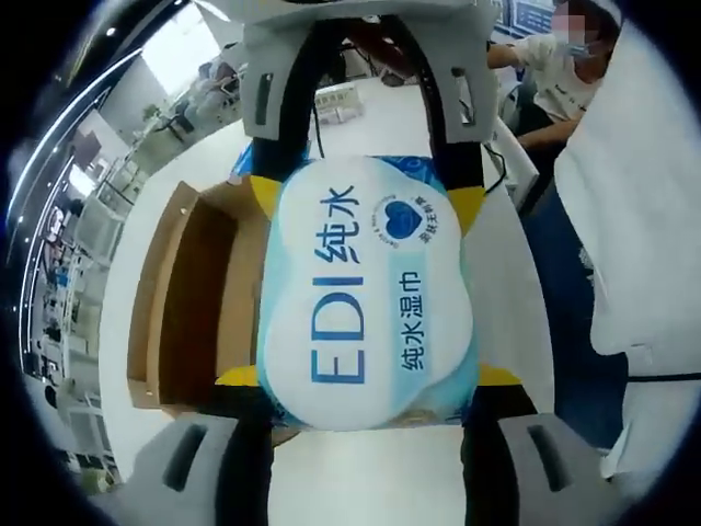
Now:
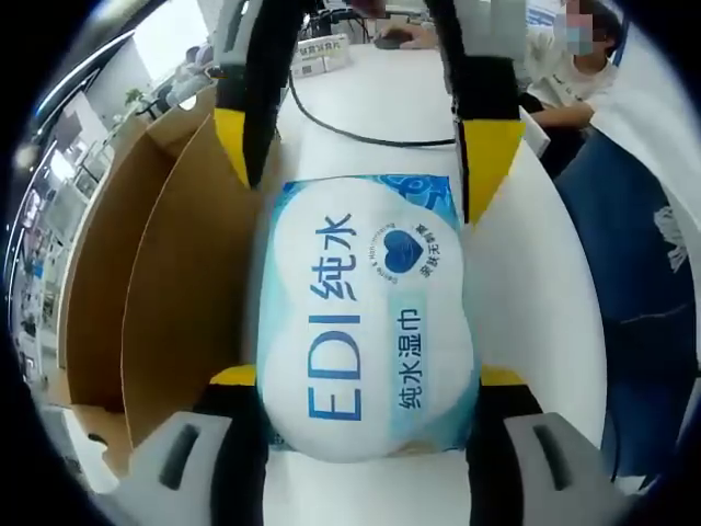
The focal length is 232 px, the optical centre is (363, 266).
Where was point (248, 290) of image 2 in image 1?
hidden
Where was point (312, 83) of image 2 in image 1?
[329, 132]
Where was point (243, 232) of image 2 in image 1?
hidden
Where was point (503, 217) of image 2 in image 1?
[469, 270]
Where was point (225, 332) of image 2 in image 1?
hidden
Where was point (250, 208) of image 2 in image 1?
hidden
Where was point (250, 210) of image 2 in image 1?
hidden
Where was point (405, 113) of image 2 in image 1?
hidden
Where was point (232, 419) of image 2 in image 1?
on the gripper
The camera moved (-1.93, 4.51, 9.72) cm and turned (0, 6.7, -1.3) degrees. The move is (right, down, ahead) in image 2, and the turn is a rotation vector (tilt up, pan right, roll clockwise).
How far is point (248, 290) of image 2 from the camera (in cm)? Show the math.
In image 1: hidden, so can't triangulate
Depth by eye ≈ 14.8 cm
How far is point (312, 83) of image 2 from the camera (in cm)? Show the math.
In image 1: (329, 132)
Lens distortion: too large to triangulate
Depth by eye ≈ 27.2 cm
